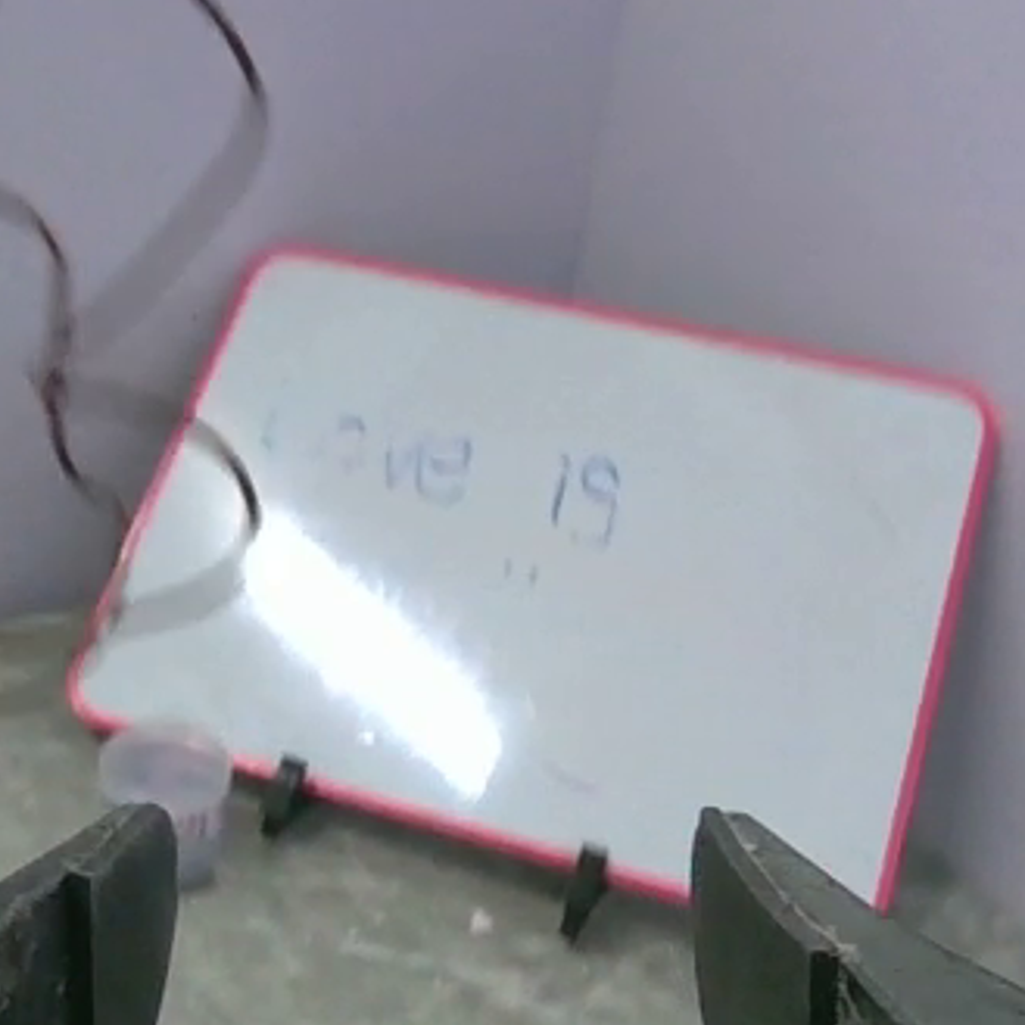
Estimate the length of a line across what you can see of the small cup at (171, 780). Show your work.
Actual span ~ 6.5 cm
Edge pixels: (128, 730), (220, 836)
Apparent span = sqrt((220 - 128)**2 + (836 - 730)**2) = 140 px
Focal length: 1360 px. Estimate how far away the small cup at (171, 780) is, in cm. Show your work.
Depth = focal length * actual span / apparent span = 1360 * 6.5 / 140 = 63.1 cm
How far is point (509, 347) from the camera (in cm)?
73.6
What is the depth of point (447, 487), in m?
0.710
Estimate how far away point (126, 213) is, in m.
0.720
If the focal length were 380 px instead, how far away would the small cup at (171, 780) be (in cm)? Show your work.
Depth = focal length * actual span / apparent span = 380 * 6.5 / 140 = 17.6 cm
